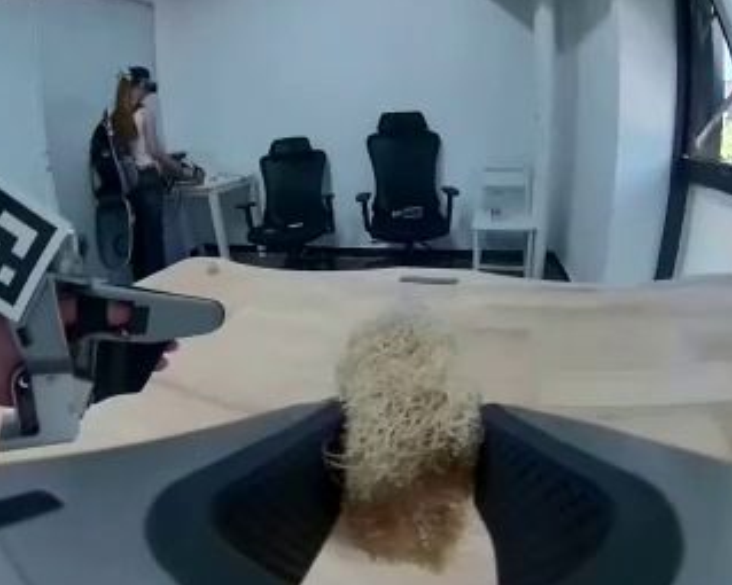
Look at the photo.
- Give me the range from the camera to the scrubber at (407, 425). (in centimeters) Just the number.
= 9.8
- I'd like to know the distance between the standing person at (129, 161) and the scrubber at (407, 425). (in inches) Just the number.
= 103.9
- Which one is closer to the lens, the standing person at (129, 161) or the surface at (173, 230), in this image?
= standing person at (129, 161)
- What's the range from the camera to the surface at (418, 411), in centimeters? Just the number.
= 10.0
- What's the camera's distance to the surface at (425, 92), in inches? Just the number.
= 85.5
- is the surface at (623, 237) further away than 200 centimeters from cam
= No
